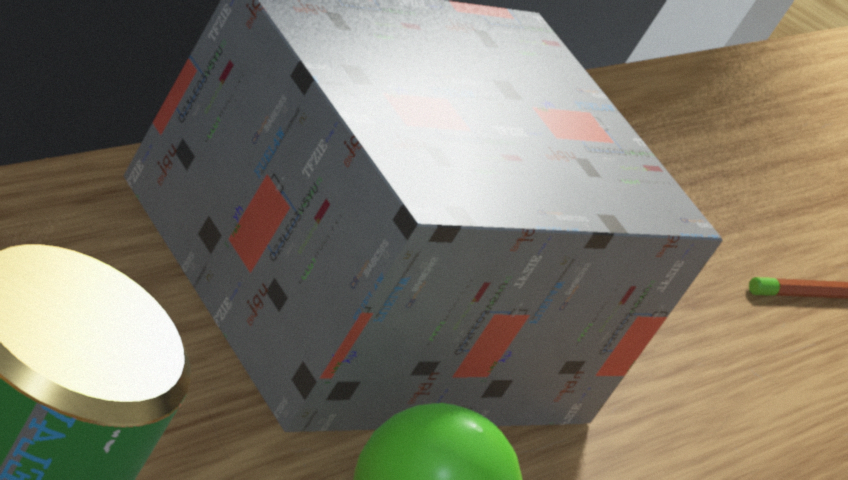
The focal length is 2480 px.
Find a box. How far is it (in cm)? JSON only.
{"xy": [414, 212], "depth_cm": 81.7}
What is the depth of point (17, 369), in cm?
61.2
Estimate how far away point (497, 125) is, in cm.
89.6
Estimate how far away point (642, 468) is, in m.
0.958
